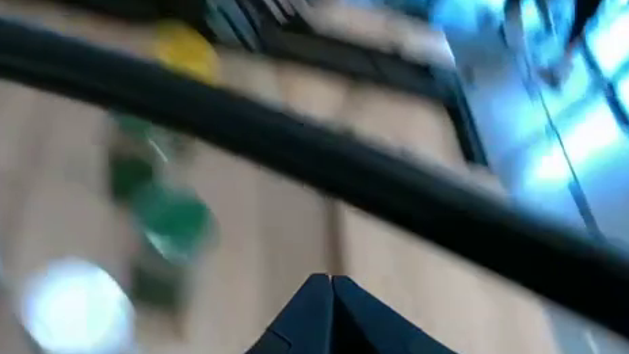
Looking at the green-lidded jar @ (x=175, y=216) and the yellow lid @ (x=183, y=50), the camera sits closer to the green-lidded jar.
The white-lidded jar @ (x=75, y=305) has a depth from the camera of 21.2cm.
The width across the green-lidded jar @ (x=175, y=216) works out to 3.7cm.
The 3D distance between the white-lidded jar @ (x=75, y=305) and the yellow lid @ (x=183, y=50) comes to 20.7cm.
